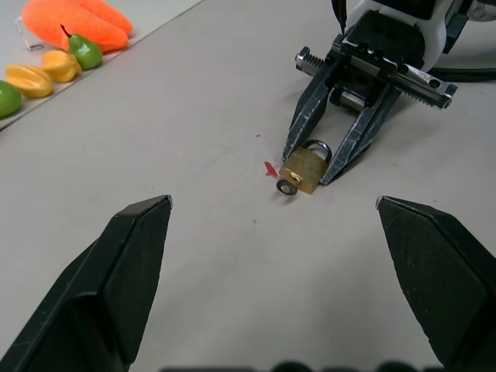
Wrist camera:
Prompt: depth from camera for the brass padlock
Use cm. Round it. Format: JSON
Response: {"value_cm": 18}

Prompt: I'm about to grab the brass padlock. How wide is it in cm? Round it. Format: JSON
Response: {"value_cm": 2}

